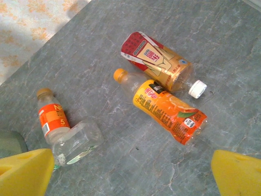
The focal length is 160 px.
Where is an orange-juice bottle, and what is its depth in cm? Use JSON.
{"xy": [167, 110], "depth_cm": 26.6}
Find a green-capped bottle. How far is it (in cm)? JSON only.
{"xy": [77, 141], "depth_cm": 32.0}
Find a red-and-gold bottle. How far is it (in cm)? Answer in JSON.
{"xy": [157, 61], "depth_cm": 29.3}
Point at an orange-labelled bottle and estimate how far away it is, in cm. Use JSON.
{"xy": [51, 120], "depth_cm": 36.5}
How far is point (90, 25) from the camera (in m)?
0.487
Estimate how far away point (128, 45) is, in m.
0.326
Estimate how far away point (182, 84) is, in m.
0.290
